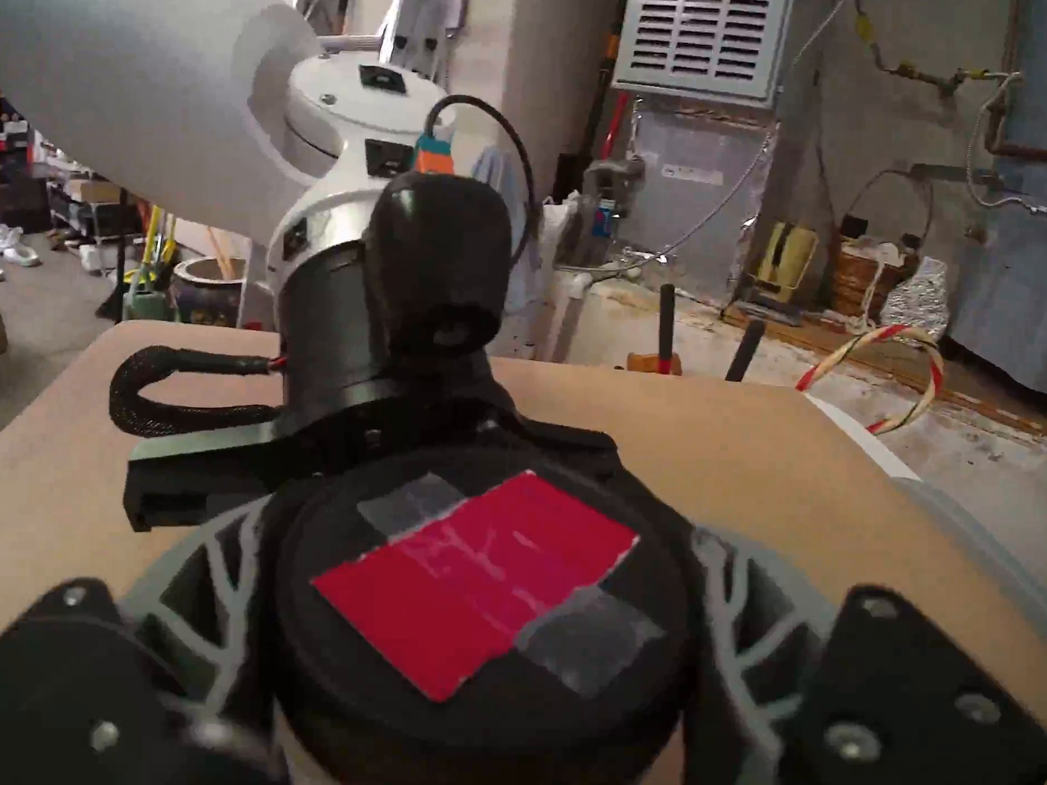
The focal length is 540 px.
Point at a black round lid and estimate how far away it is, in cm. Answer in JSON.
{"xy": [513, 753], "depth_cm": 6.2}
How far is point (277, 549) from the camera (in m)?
0.091
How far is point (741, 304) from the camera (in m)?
1.242
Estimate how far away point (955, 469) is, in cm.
92.9
